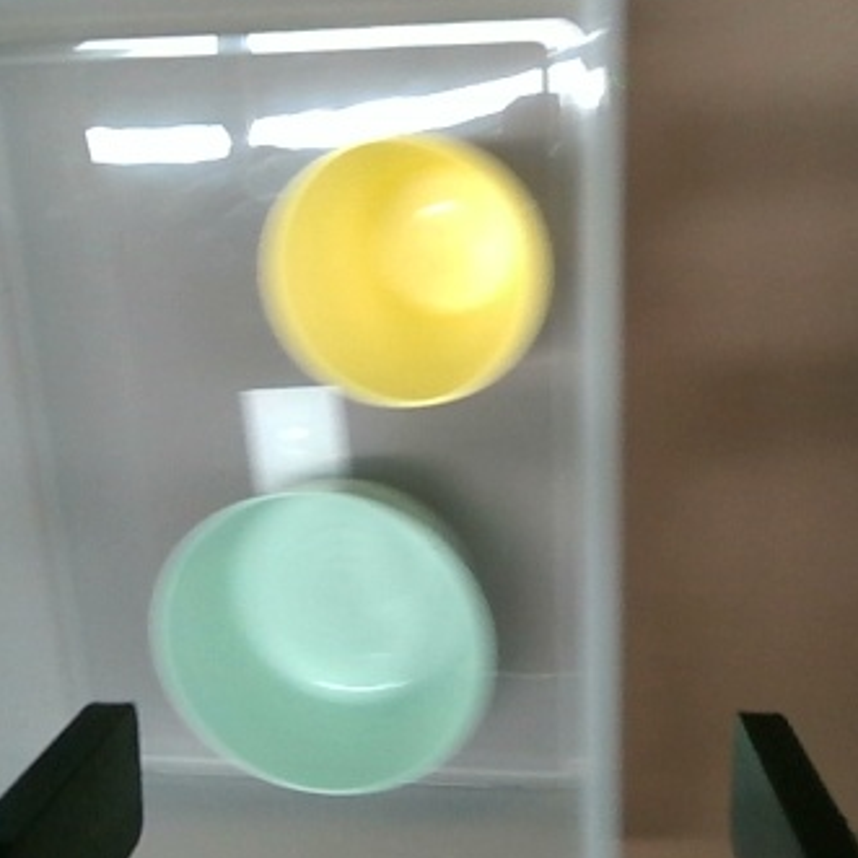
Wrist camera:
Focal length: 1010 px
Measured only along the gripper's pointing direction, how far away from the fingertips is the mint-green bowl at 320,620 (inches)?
Roughly 9.2 inches ahead of the tips.

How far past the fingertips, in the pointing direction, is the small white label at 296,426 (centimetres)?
Something like 22.5 centimetres.

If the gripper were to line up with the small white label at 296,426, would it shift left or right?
Left!

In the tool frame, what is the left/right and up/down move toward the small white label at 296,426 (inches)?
It's 2.7 inches to the left and 1.1 inches up in the gripper's frame.

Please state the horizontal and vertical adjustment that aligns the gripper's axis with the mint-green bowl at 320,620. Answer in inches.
In the gripper frame, pointing the fingers straight at the mint-green bowl at 320,620 calls for a shift of 2.5 inches to the left and 2.1 inches down.

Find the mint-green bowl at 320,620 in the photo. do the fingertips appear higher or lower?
In the photo, the fingertips appear lower than the mint-green bowl at 320,620.

